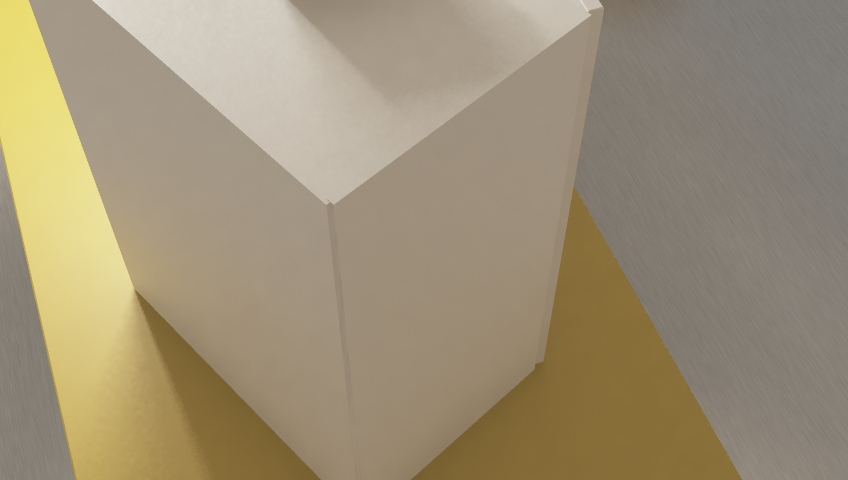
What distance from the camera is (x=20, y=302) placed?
2.283 metres

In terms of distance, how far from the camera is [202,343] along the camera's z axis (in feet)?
4.317

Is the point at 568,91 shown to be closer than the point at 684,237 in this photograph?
Yes

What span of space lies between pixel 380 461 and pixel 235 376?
0.215 metres

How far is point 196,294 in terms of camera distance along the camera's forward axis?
1.205 m

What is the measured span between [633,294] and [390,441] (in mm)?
405

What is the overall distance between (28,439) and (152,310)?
862 millimetres

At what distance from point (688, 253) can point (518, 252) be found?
133.6cm

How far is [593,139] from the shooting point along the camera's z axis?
99.40 inches

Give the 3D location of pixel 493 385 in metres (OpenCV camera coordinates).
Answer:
(0.076, 0.158, 1.281)

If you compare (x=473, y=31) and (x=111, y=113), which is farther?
(x=111, y=113)

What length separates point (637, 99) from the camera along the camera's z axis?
2591 millimetres

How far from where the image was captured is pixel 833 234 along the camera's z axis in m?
2.381

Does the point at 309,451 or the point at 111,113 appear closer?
the point at 111,113

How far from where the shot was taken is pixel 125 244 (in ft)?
4.309

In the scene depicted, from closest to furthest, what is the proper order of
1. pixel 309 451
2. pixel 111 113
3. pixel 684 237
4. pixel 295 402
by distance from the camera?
pixel 111 113 < pixel 295 402 < pixel 309 451 < pixel 684 237

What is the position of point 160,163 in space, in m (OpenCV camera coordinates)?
(-0.230, -0.067, 1.028)

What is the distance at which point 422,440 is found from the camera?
1.222 metres

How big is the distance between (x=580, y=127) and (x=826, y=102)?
5.743ft

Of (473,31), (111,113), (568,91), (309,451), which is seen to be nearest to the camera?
(473,31)

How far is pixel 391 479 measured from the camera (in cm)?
122.7

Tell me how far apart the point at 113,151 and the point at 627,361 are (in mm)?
623

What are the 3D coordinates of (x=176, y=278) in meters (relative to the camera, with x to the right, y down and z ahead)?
(-0.258, 0.040, 1.229)
